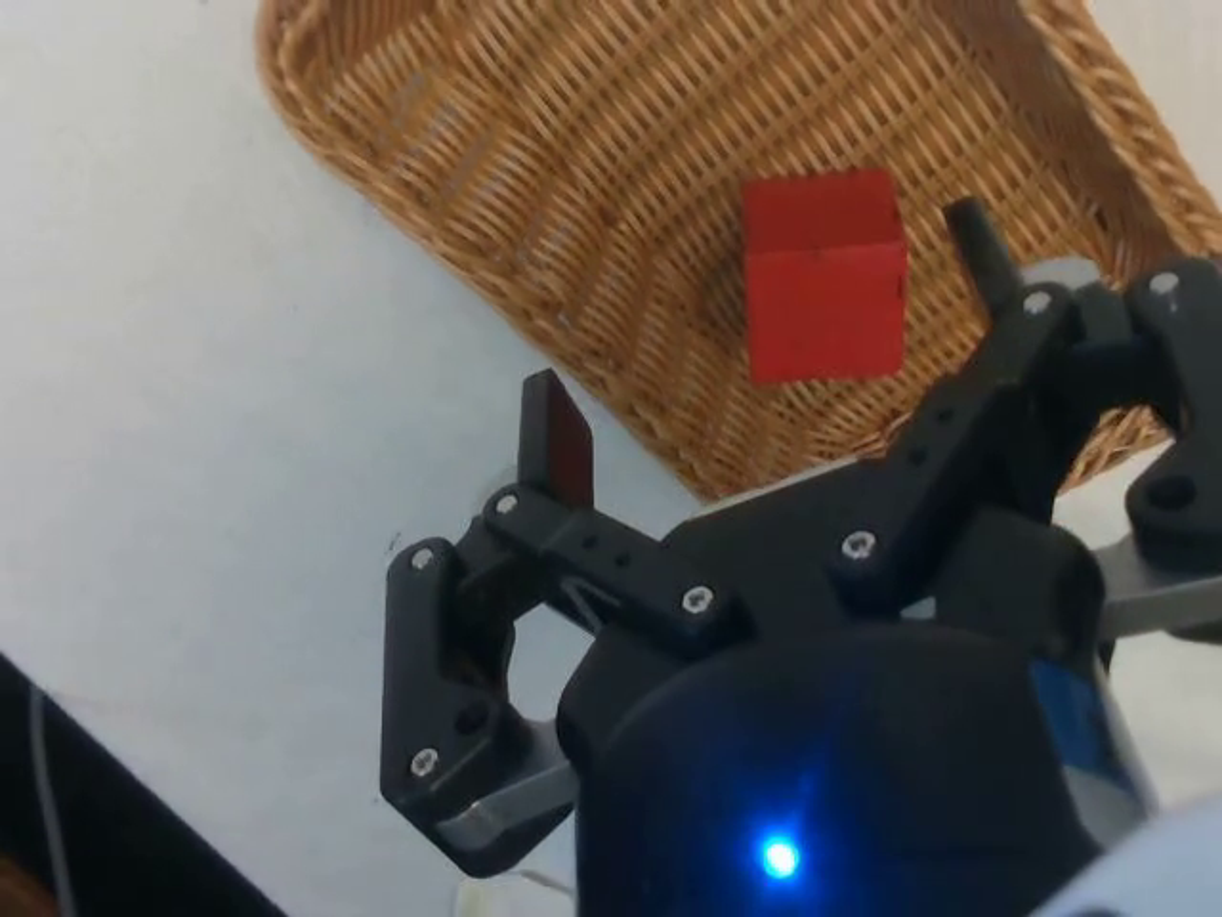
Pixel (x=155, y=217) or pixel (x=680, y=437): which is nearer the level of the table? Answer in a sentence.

Of pixel (x=155, y=217) and pixel (x=680, y=437), pixel (x=155, y=217) is lower.

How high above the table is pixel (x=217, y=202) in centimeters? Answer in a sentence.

Measured up from the table, pixel (x=217, y=202) is at 0.0 centimeters.

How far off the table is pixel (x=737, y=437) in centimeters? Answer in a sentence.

Measured up from the table, pixel (x=737, y=437) is at 3.5 centimeters.

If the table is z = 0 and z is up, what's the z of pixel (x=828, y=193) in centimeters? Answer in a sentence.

Pixel (x=828, y=193) is 2.6 centimeters above the table.

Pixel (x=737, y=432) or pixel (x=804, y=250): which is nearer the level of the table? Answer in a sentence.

The one that's lower is pixel (x=737, y=432).

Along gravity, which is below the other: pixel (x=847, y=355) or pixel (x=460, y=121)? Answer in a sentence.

Of pixel (x=847, y=355) and pixel (x=460, y=121), pixel (x=460, y=121) is lower.

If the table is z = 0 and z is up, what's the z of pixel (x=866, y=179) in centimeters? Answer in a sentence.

Pixel (x=866, y=179) is 2.0 centimeters above the table.

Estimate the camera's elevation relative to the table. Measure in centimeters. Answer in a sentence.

The camera is 38.4 centimeters above the table.

